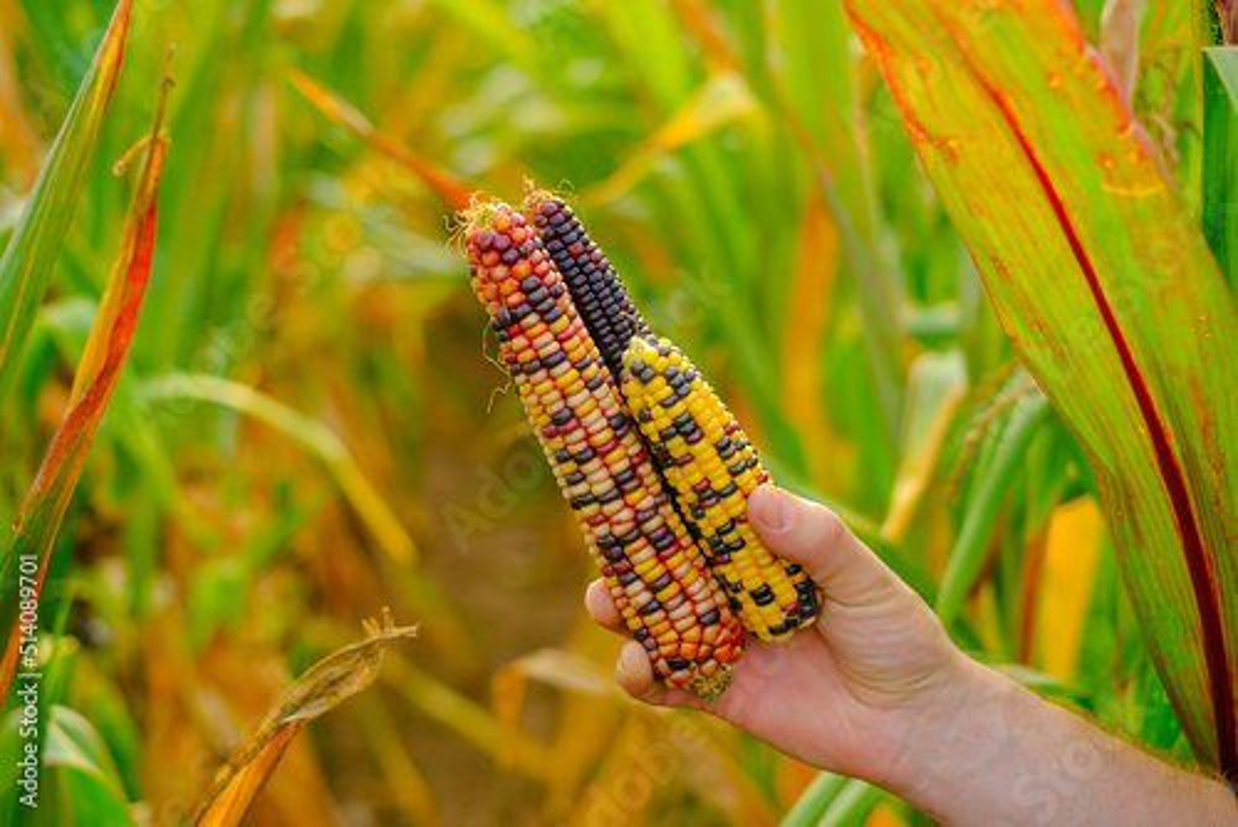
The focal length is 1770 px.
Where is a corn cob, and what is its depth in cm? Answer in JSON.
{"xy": [600, 461], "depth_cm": 59.8}
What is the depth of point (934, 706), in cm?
63.9
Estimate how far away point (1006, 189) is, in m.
0.619
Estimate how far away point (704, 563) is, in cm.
62.6
